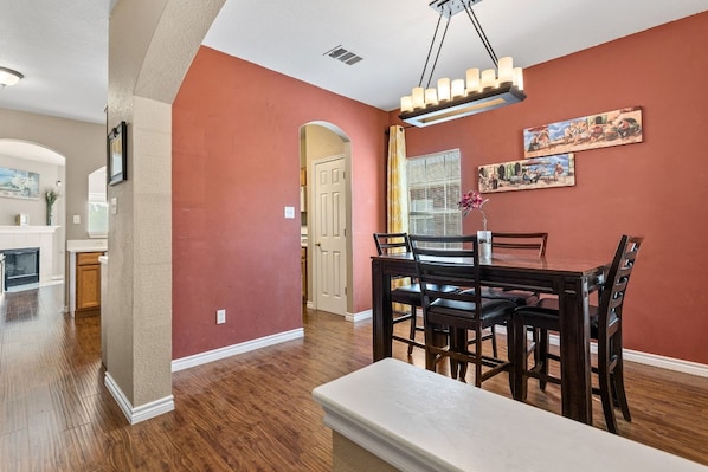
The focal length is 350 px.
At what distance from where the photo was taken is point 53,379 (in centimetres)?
268

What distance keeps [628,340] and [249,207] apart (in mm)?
3575

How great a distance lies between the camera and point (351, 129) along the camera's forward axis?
4.43m

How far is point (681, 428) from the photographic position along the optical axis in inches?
78.3

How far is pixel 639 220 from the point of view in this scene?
9.79 ft

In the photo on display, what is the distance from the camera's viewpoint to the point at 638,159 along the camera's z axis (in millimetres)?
2992

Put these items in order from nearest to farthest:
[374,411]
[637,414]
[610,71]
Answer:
[374,411] < [637,414] < [610,71]

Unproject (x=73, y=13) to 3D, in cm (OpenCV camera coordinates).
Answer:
(-211, -167, 265)

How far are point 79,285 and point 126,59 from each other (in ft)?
12.0

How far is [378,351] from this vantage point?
8.92ft

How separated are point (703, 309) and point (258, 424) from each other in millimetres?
3334

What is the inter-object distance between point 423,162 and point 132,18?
3272mm

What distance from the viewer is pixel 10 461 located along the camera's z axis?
5.68 ft

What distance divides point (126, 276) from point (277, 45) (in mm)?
2261

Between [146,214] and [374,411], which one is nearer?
[374,411]

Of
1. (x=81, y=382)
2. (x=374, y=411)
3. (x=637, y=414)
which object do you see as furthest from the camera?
(x=81, y=382)

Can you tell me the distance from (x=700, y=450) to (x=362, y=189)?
11.9ft

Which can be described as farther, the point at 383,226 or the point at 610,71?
the point at 383,226

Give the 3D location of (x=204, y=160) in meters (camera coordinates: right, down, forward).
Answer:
(-1.31, -0.66, 3.08)

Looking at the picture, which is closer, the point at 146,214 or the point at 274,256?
the point at 146,214

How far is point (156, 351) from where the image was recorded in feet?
7.17

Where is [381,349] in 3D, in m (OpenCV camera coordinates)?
(0.21, 0.87, 2.70)

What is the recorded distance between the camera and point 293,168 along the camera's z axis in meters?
3.75
